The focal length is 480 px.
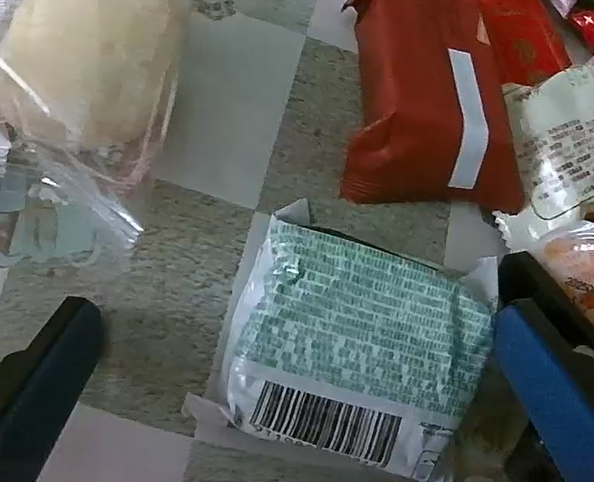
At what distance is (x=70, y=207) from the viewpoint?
0.124m

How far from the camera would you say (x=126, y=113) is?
93mm

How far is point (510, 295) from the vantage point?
13.1 centimetres

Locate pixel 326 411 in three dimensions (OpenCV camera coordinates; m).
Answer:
(0.007, 0.038, 0.102)

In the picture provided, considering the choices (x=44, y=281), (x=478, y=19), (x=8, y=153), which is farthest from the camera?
(x=478, y=19)

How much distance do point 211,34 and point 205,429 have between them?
123 mm

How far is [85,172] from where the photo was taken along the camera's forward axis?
89 millimetres

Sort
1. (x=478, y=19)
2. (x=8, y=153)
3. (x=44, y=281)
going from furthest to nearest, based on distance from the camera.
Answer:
(x=478, y=19) > (x=44, y=281) > (x=8, y=153)

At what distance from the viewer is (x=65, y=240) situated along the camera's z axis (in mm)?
122

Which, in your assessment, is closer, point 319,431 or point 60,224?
point 319,431

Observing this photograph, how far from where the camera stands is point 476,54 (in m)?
0.138

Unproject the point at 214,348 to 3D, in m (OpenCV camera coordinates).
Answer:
(-0.022, 0.029, 0.125)

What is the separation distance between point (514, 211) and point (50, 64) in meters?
0.141

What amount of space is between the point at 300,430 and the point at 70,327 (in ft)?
0.185

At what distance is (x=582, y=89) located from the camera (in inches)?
5.71

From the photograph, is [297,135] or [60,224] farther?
[297,135]

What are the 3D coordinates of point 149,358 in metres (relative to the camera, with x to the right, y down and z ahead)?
(-0.039, 0.032, 0.120)

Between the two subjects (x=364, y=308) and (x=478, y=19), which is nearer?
(x=364, y=308)

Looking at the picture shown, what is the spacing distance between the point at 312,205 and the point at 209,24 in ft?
0.233

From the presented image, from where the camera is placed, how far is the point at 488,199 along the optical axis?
145 millimetres

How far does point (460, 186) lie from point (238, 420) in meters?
0.092

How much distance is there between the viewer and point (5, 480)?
6.4 centimetres
